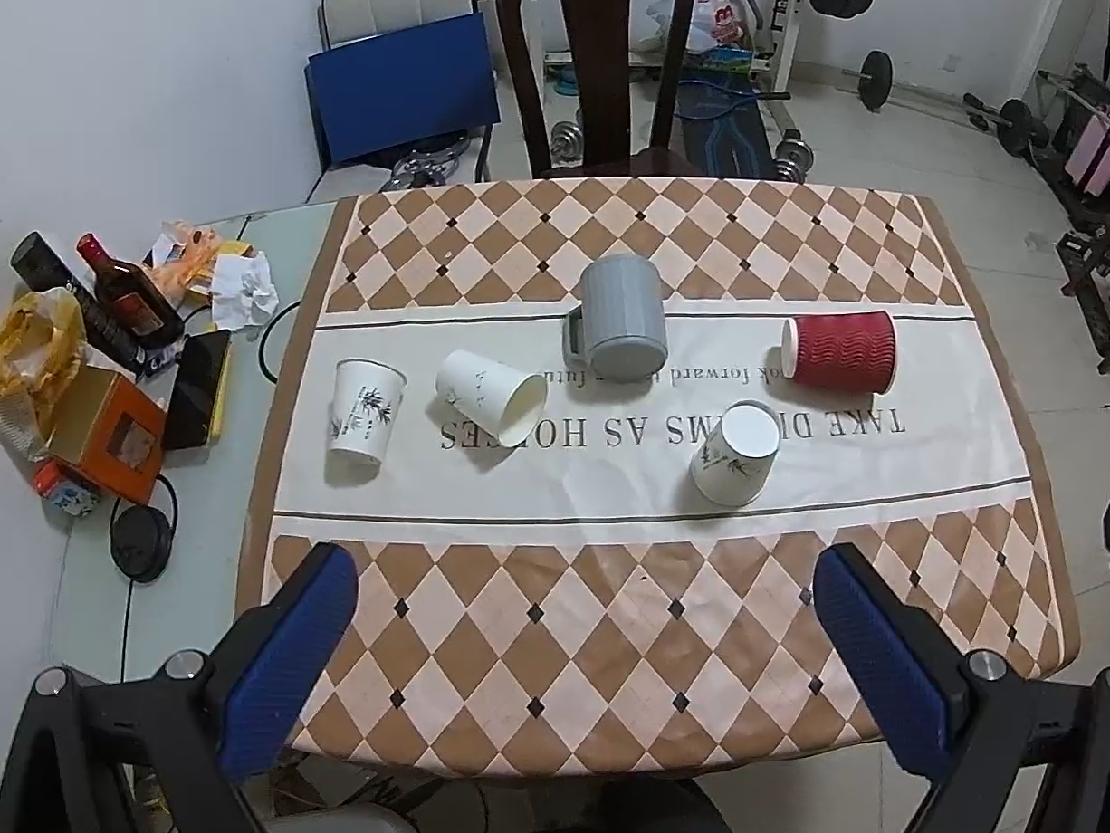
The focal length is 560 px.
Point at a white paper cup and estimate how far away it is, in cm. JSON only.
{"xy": [504, 401], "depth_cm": 47.3}
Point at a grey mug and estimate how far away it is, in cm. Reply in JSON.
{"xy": [615, 336], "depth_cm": 50.0}
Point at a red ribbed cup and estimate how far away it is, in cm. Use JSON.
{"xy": [837, 352], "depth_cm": 50.1}
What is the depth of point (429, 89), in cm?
116.5
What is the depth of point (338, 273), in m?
0.65
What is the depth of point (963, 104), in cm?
212.0
